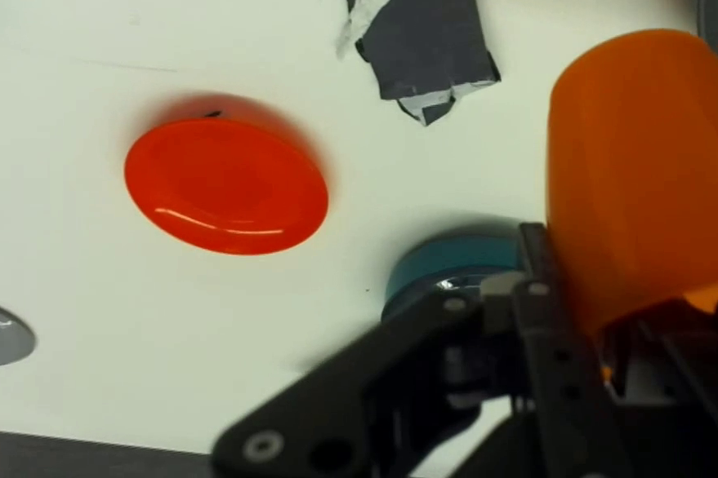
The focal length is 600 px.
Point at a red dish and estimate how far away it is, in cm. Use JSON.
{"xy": [225, 189], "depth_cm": 29.8}
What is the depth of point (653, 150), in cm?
13.8
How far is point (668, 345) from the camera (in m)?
0.100
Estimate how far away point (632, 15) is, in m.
0.242
